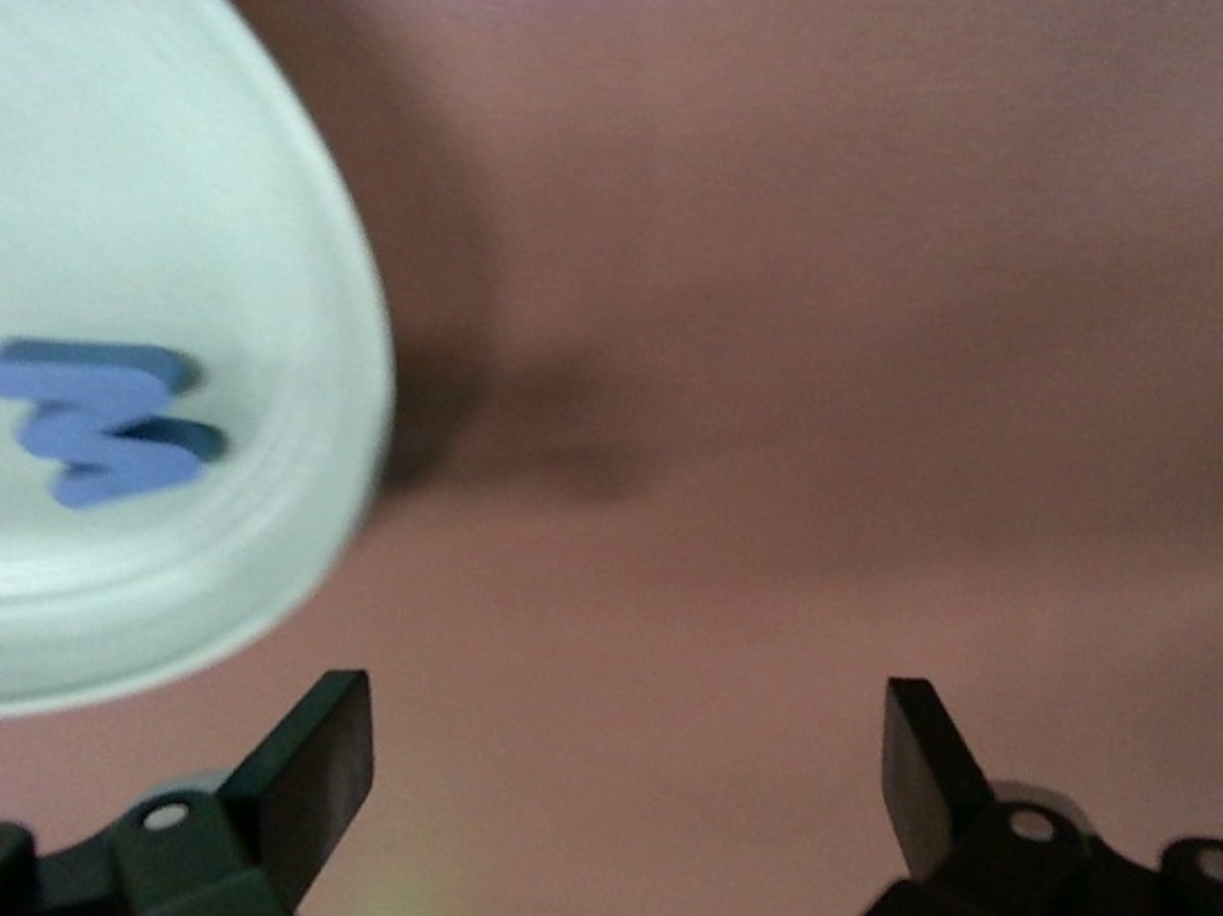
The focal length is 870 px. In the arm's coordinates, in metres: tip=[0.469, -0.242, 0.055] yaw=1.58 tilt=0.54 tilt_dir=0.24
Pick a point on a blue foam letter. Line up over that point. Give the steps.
Blue foam letter: at (102, 394)
Spot straight below the gripper: (605, 493)
Error right in the image ≈ -0.096 m
Error up in the image ≈ 0.051 m
Image right, in the arm's axes = (cos(yaw), sin(yaw)) = (cos(1.58), sin(1.58)) = (-0.009, 1.000)
Image up, in the arm's axes = (-sin(yaw), cos(yaw)) = (-1.000, -0.009)
Move = error right × image right + error up × image up = -0.096 × (-0.009, 1.000) + 0.051 × (-1.000, -0.009) = (-0.050, -0.096) m
New position = tip + move = (0.469, -0.242) + (-0.050, -0.096) = (0.419, -0.338) m
Length of the move = √((-0.050)² + (-0.096)²) = 0.108 m
Already lined up (within 0.02 m)? 0.108 ≥ 0.02, so no
